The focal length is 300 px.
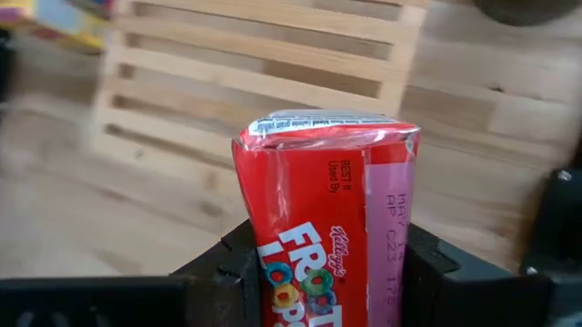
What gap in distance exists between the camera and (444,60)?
347 mm

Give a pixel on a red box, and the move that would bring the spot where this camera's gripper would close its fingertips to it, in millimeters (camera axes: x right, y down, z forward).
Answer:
[323, 228], offset (-4, -3, -40)

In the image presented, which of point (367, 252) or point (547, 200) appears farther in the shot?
point (547, 200)

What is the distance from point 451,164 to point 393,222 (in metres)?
0.322

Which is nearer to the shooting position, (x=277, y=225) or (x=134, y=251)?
(x=277, y=225)

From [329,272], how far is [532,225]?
365 mm

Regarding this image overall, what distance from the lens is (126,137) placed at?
10.12 inches

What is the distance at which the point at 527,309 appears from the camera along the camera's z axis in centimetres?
3.9

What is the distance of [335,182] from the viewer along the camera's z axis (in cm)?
6.8

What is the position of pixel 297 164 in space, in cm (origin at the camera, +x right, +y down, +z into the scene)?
(0.0, 0.0, 6.9)

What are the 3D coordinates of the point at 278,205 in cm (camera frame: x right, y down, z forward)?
(-0.4, 1.0, 7.0)

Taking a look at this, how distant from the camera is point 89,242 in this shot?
1.585 feet

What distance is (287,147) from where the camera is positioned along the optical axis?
0.069 m

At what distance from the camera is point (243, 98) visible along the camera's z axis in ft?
0.759

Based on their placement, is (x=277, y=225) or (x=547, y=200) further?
(x=547, y=200)

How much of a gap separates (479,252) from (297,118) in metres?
0.360

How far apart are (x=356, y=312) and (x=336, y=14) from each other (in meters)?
0.201

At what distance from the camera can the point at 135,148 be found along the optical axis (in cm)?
25.6
